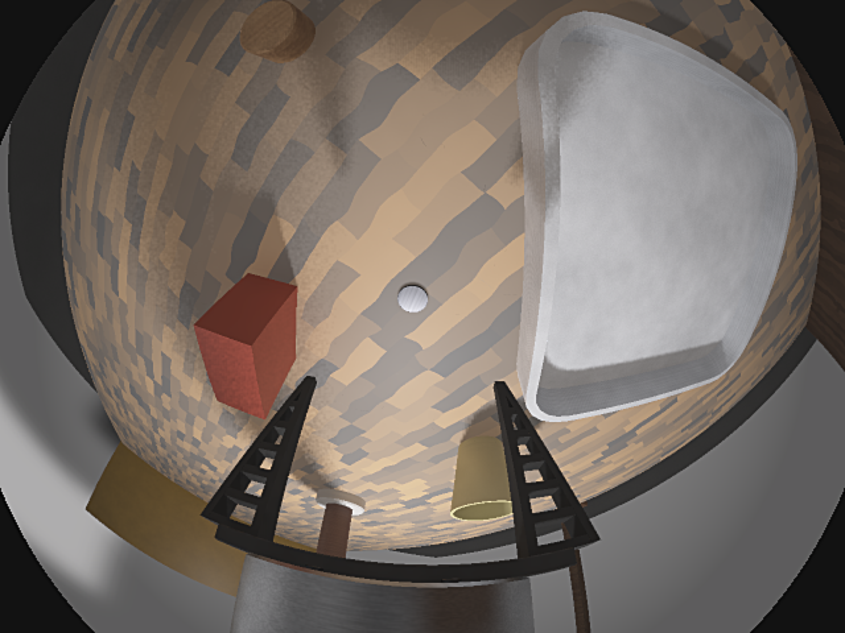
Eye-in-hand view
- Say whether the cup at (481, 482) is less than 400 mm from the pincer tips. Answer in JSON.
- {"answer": true}
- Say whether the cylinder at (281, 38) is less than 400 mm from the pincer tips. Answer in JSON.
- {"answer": true}
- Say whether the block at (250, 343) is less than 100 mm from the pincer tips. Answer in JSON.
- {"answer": true}
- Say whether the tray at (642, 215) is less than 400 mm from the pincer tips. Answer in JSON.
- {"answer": true}
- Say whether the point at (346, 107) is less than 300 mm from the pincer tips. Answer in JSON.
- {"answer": true}
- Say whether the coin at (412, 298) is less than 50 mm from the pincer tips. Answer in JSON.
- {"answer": false}
